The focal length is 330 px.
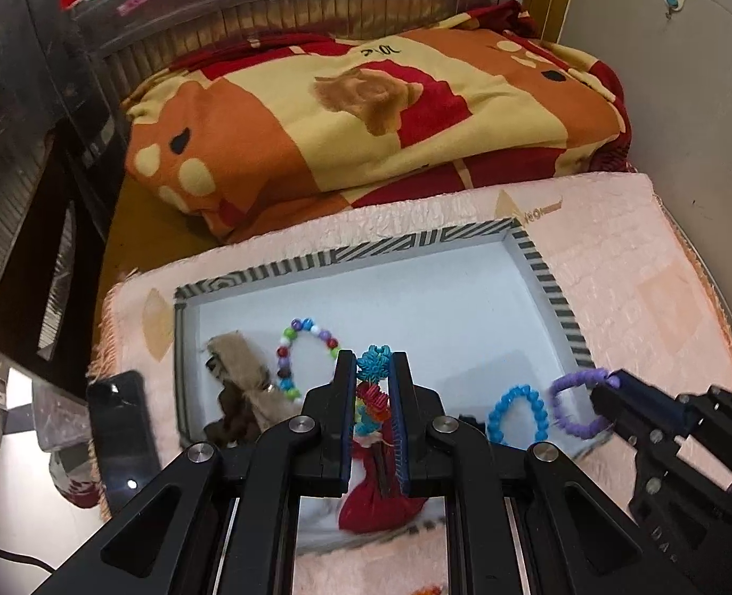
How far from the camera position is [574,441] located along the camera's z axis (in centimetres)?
21.7

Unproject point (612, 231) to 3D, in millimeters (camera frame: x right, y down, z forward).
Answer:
(317, -81, 330)

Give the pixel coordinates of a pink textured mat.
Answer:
(640,267)

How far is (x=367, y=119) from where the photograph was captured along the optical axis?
259mm

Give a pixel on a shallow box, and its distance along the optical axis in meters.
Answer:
(550, 283), 0.262 meters

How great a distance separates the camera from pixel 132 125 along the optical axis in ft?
0.932

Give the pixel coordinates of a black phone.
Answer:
[121,432]

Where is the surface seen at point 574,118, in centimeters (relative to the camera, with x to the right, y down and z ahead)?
(23.8, -20.1, 27.7)

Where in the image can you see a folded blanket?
[348, 112]

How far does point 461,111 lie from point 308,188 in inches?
6.74

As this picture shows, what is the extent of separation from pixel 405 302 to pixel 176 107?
1.015 feet

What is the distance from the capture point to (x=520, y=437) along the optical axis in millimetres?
229

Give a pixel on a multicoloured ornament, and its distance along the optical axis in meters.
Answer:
(372, 362), 0.124 meters

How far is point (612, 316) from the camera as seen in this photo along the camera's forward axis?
0.281 m

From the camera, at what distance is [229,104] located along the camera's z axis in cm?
25.8

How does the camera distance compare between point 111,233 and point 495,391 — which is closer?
point 495,391

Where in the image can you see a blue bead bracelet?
(518, 416)

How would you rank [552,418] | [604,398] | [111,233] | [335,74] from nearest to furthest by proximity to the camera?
[604,398] → [552,418] → [335,74] → [111,233]

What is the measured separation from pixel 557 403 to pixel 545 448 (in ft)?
0.726

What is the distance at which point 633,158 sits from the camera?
0.407 m

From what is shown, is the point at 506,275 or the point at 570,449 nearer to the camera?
the point at 570,449

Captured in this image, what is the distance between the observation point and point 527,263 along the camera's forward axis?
0.940 feet

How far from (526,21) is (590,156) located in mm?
284
